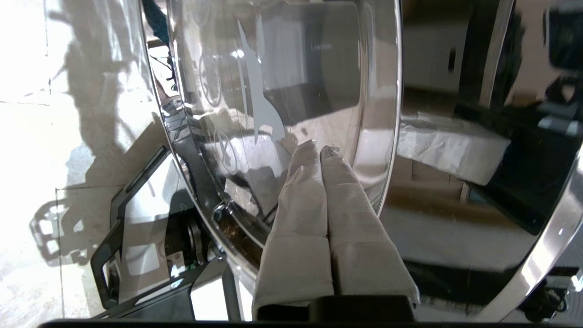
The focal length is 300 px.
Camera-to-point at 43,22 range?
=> Roughly 632 mm.
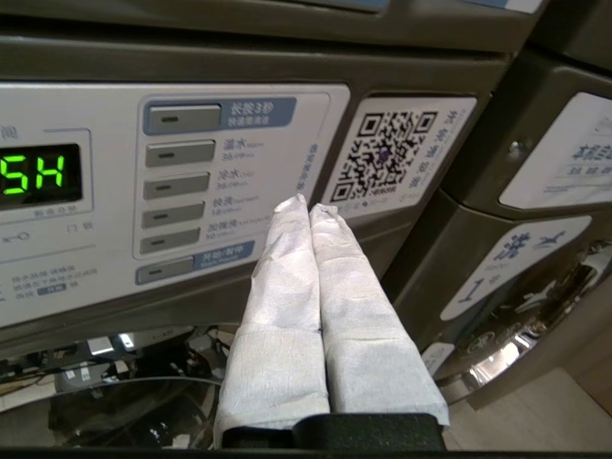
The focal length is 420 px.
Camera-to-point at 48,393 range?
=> Roughly 237 mm.
